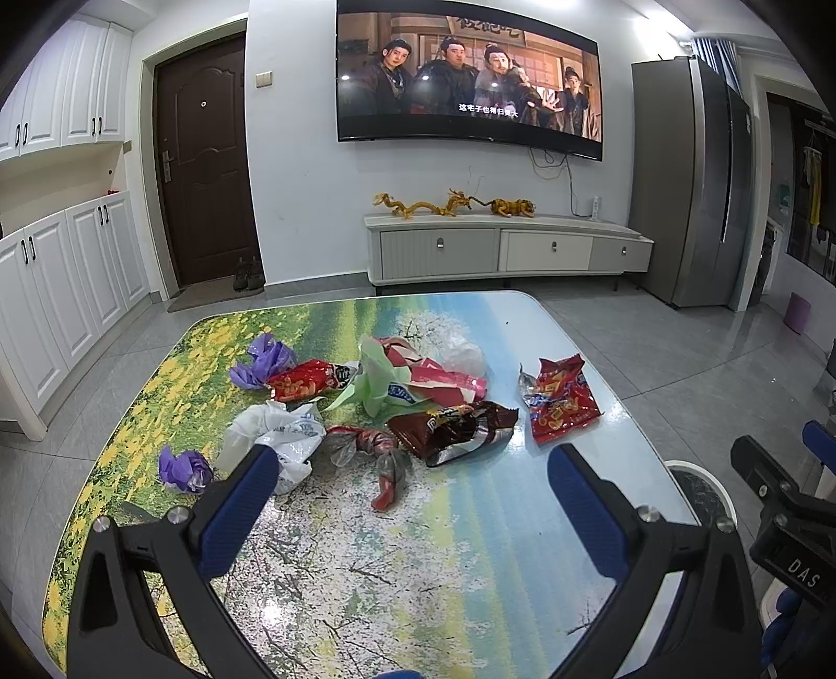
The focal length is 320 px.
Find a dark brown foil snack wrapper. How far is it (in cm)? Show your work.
Position in the image: (445, 434)
Edges: (450, 407), (459, 457)
Size in pixels = √((459 - 450)² + (457 - 407)²) = 51 px
Actual size ≈ 4.0 cm
Depth = focal length × actual size / size in pixels = 320 × 4.0 / 51 = 25.1 cm
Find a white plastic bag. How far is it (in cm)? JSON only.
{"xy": [294, 434], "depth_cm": 21.7}
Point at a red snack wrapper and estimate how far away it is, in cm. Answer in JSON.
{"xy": [558, 399], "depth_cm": 26.3}
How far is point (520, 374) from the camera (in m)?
0.316
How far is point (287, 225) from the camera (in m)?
1.523
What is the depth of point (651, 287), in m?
1.717
